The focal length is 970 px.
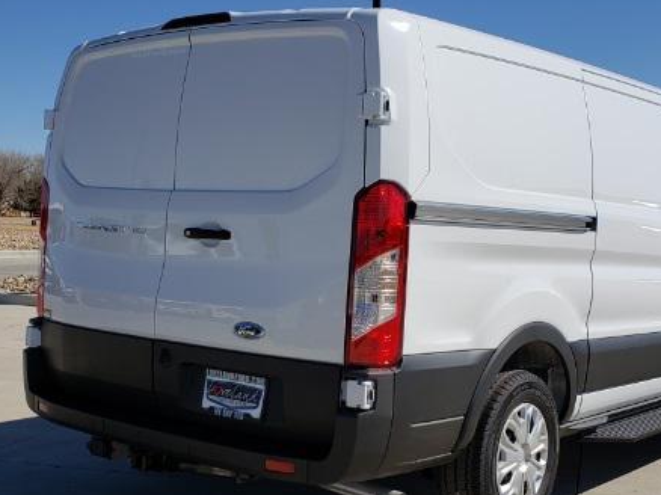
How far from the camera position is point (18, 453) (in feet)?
19.0

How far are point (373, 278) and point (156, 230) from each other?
1.08 metres

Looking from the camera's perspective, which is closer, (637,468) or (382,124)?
(382,124)

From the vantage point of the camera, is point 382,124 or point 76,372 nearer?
point 382,124

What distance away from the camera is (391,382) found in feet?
11.6

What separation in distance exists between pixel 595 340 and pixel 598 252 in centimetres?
44

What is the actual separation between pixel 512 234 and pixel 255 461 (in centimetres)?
141

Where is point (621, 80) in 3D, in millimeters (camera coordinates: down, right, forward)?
(-888, 1546, 5128)

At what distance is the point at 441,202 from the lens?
12.2ft

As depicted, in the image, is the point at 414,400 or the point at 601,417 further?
the point at 601,417

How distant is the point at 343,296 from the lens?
356cm

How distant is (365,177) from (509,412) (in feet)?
4.26

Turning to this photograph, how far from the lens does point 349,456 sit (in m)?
3.50

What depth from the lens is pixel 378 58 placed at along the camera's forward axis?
11.8 ft

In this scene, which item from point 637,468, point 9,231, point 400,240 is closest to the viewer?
point 400,240

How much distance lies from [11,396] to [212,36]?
4410 mm

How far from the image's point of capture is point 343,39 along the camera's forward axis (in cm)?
371

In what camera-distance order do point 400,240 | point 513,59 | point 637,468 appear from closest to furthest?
point 400,240 < point 513,59 < point 637,468

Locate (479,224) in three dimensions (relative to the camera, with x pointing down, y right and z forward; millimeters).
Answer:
(-94, 598, 3887)

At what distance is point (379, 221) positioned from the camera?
3.53 m

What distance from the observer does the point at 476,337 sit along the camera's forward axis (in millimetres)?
3898

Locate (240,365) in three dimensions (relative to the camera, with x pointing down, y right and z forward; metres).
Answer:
(0.46, -0.35, 3.79)

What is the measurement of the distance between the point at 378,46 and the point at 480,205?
2.53 ft
